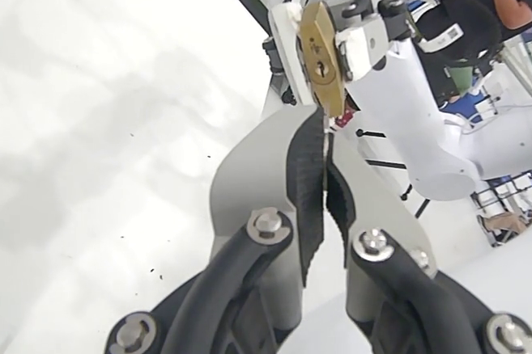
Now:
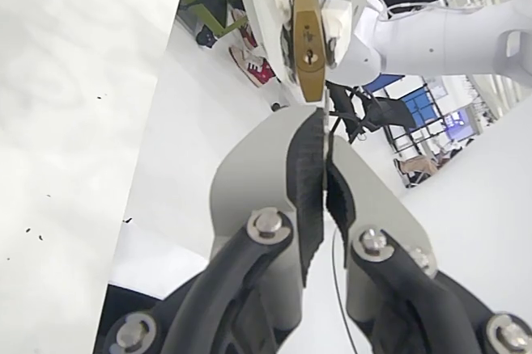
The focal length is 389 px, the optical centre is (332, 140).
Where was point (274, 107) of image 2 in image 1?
hidden
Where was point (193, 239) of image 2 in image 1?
hidden
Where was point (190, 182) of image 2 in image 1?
hidden
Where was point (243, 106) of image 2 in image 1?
hidden
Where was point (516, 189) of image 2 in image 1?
out of view
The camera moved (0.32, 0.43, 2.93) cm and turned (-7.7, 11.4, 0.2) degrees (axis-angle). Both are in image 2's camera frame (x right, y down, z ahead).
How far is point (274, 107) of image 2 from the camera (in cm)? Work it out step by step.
In image 1: hidden, so can't triangulate
Depth by eye ≈ 253.4 cm
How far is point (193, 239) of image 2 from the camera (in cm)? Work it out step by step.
In image 1: hidden, so can't triangulate
Depth by eye ≈ 132.8 cm
